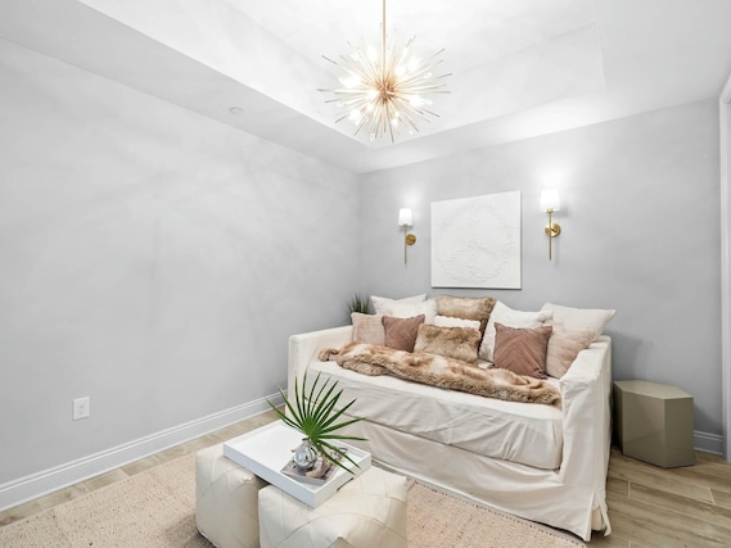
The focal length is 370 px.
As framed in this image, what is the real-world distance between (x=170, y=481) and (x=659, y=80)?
146 inches

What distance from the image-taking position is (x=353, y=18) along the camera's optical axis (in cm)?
237

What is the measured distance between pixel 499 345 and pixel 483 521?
1.06 meters

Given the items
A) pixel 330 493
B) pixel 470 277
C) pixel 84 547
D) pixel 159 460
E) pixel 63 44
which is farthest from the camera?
pixel 470 277

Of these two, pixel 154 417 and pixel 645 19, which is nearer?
pixel 645 19

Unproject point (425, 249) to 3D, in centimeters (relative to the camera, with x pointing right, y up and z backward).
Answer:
(61, 24, -370)

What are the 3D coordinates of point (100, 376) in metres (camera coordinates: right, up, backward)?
(-1.58, -0.61, -2.26)

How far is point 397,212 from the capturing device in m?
3.92

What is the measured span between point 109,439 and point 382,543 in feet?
6.34

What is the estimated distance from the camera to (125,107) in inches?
93.0

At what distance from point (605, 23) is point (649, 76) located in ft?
2.14

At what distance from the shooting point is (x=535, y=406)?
6.08ft

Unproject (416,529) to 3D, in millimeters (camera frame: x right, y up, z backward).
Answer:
(237, -1170, -1700)

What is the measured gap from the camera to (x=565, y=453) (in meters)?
1.64

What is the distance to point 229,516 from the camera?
1.48 m

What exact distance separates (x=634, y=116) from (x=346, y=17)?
2142 mm

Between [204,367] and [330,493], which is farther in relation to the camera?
[204,367]

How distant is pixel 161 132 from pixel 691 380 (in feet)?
12.9

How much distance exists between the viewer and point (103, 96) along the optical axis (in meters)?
2.27

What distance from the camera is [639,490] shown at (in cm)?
196

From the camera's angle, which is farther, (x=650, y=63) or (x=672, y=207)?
(x=672, y=207)

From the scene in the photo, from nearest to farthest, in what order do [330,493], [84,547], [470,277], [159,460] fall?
[330,493]
[84,547]
[159,460]
[470,277]

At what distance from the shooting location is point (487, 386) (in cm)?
200
